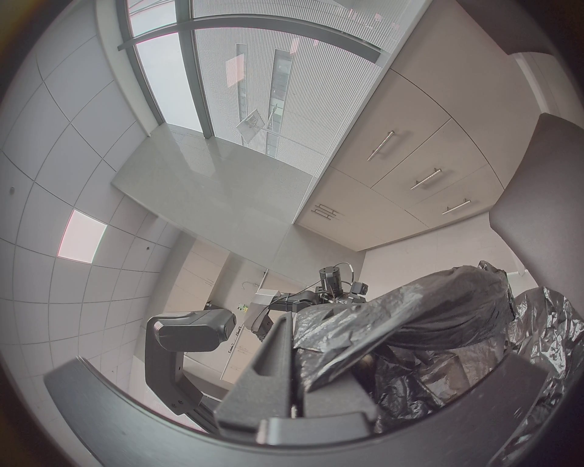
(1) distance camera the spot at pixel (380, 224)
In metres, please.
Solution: I'd estimate 0.885 metres.
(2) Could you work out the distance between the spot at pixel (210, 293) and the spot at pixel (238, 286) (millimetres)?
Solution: I'd say 527 millimetres.
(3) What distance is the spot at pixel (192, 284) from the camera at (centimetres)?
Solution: 245.5 centimetres.
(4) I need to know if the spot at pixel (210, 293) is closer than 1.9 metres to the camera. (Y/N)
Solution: N.
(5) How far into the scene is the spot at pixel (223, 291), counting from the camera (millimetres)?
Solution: Depth: 2672 millimetres.
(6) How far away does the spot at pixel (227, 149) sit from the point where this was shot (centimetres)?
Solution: Roughly 140.0 centimetres from the viewpoint.
